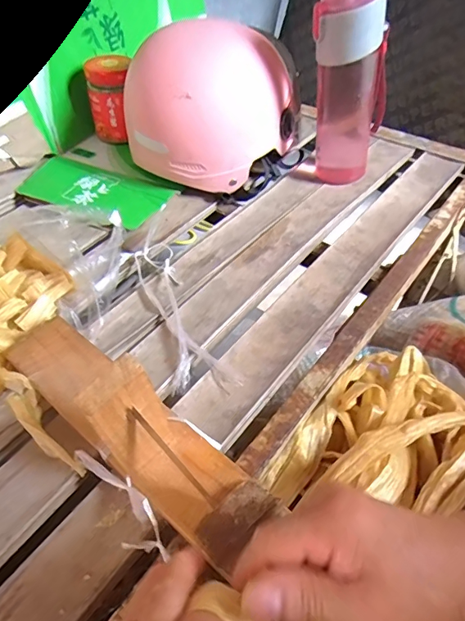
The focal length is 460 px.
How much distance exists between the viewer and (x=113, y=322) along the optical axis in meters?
0.465

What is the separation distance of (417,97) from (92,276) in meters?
1.177

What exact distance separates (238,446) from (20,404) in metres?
0.230

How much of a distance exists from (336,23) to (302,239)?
228mm

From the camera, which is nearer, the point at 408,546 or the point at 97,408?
the point at 408,546

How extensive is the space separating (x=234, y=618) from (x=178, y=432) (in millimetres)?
161

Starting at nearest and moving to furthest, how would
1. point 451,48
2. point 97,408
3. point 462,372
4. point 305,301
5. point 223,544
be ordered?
point 97,408 < point 223,544 < point 305,301 < point 462,372 < point 451,48

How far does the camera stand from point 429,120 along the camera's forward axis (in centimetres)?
123.8

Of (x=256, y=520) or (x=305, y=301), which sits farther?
(x=305, y=301)

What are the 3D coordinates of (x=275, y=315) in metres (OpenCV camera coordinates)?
(0.043, 0.005, 0.463)

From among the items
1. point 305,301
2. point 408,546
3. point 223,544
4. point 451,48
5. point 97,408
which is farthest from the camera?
point 451,48

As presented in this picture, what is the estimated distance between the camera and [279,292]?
108.7 centimetres

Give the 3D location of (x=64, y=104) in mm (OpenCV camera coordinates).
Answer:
(-242, -297, 662)

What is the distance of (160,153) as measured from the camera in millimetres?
574

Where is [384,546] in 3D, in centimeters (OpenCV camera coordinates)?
(6.9, 10.7, 20.8)

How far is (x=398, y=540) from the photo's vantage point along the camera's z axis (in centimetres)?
21.2

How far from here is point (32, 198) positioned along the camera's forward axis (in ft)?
1.987

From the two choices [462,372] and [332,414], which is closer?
[332,414]

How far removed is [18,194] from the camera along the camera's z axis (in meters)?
0.608

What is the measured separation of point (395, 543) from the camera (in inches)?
8.26

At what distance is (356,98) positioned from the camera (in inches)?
21.59

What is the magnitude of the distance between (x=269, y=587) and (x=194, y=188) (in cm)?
49.0

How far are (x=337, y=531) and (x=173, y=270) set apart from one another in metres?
0.345
